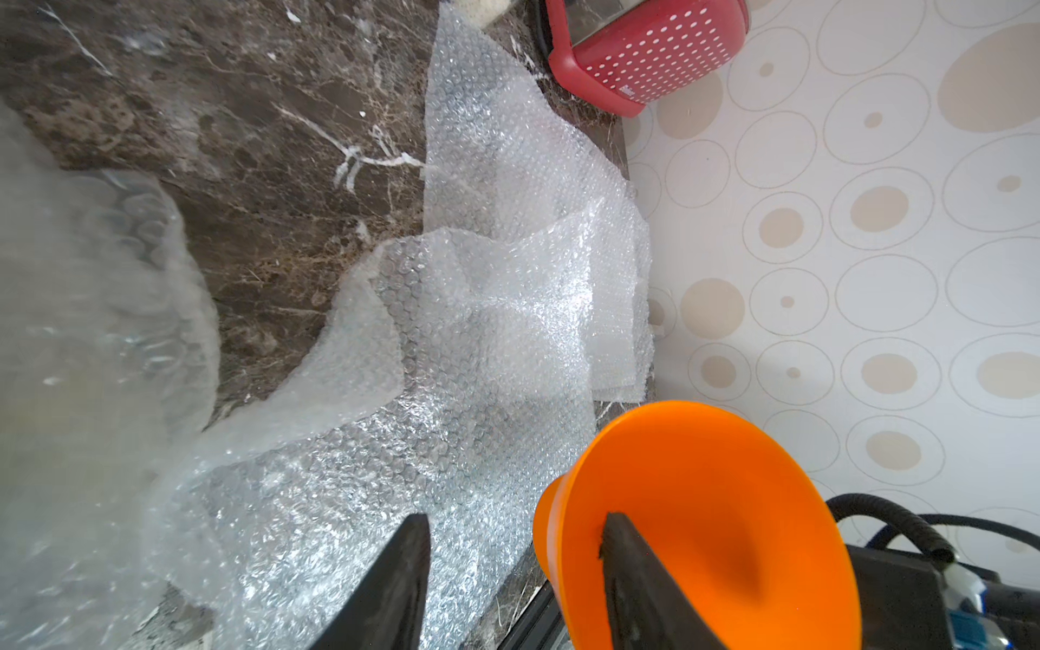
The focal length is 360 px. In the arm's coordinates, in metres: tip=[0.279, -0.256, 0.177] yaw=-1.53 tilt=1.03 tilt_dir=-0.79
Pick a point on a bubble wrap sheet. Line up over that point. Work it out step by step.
Bubble wrap sheet: at (431, 409)
Spot straight below the gripper: (279, 454)
Gap right in the picture ≈ 0.101 m
Gap up in the picture ≈ 0.017 m
Picture right, in the arm's axes = (cos(yaw), sin(yaw)) = (cos(-1.53), sin(-1.53)) = (0.041, -0.999)
Picture up, in the arm's axes = (-sin(yaw), cos(yaw)) = (0.999, 0.041)
Move = gap right × picture right + gap up × picture up = 0.101 × (0.041, -0.999) + 0.017 × (0.999, 0.041) = (0.021, -0.100) m
Target = tip + move = (0.279, -0.256) + (0.021, -0.100) = (0.300, -0.356) m
Distance to move = √(0.021² + (-0.100)²) = 0.102 m
Already lined up (within 0.02 m)? 0.102 ≥ 0.02, so no
